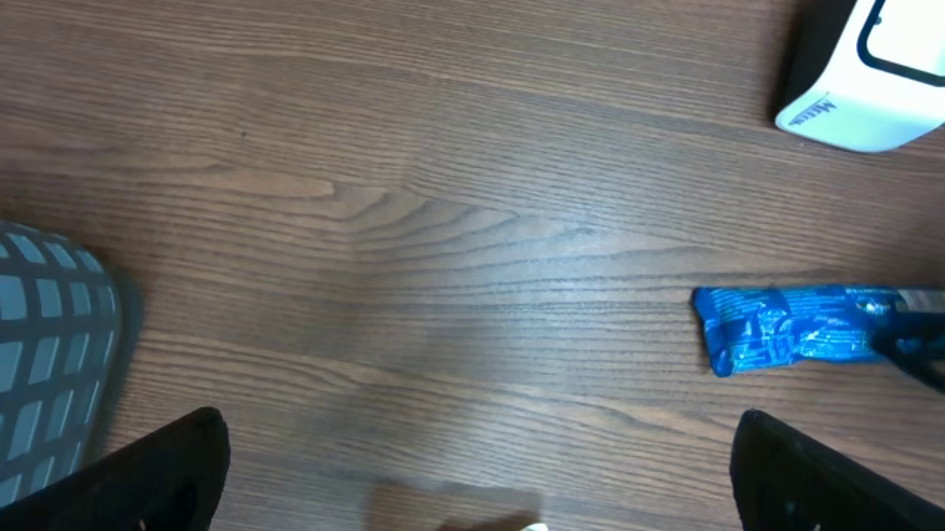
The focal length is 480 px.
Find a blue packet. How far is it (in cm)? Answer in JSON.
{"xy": [775, 326], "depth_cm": 33.5}
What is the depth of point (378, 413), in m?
0.334
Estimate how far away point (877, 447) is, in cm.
34.8
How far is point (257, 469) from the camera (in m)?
0.328
